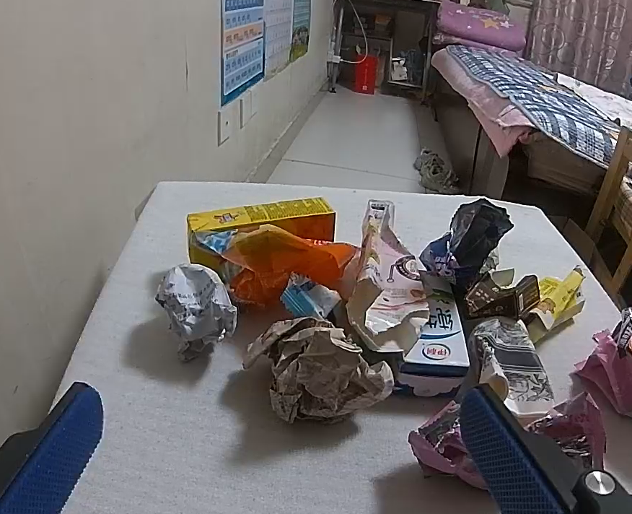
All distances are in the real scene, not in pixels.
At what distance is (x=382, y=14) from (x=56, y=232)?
2.903 m

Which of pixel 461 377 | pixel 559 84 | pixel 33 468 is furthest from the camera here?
pixel 559 84

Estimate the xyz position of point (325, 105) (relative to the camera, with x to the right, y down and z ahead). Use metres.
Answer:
(0.062, -0.895, 2.536)

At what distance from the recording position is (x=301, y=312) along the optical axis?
0.310m

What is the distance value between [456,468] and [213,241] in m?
0.251

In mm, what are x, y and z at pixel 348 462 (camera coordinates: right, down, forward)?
(22, 132, 266)

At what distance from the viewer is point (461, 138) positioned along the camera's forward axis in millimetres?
1657

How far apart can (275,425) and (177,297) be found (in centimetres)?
11.3

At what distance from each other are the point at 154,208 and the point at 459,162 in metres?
1.409

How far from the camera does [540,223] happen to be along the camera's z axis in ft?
1.872

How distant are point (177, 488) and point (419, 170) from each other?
174.1 cm

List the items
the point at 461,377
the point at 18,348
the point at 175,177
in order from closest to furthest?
the point at 461,377 → the point at 18,348 → the point at 175,177

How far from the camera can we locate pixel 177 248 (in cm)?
44.1

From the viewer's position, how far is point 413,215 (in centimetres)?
54.0

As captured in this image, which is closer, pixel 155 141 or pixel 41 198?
pixel 41 198

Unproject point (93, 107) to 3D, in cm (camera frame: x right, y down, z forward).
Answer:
(-31.7, -21.9, 55.9)

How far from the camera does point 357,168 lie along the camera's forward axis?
1.795 meters

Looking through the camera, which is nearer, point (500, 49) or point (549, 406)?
point (549, 406)

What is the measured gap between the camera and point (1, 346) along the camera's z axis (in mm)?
438

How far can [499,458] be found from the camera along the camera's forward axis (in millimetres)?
87

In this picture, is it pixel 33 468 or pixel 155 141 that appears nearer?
pixel 33 468

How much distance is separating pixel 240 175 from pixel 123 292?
0.985 m

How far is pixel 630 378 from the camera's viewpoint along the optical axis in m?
0.283
